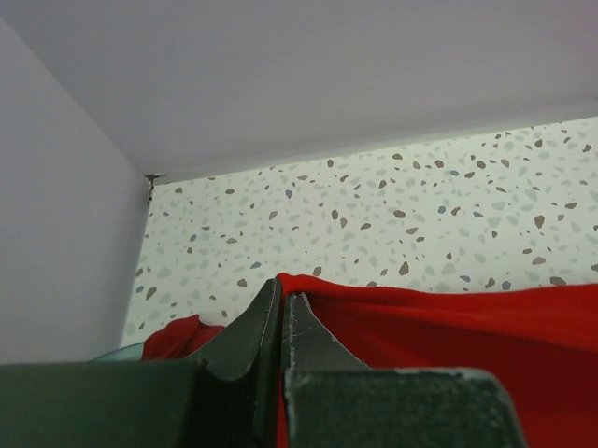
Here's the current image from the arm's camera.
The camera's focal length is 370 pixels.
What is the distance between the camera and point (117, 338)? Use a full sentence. Looking through the camera, point (117, 338) is about 62.0 cm away.
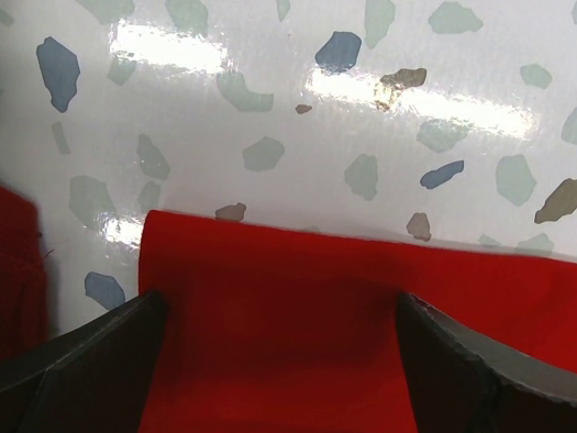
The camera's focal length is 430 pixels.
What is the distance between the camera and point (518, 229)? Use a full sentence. Looking through the camera, point (518, 229) is about 15.2 cm away.
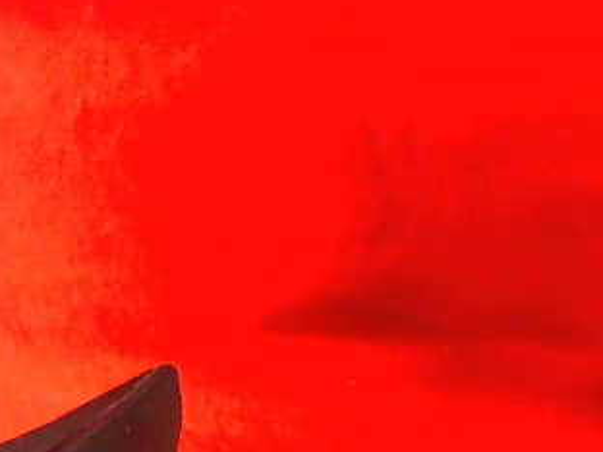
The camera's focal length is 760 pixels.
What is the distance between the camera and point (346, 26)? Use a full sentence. Looking through the camera, point (346, 26) is about 13.2 cm away.
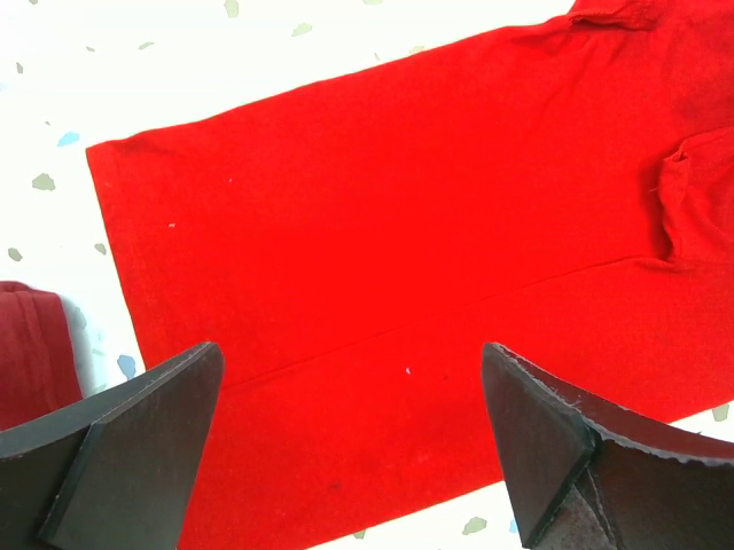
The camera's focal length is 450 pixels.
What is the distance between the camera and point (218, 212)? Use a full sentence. Looking through the camera, point (218, 212) is about 33.5 cm away.
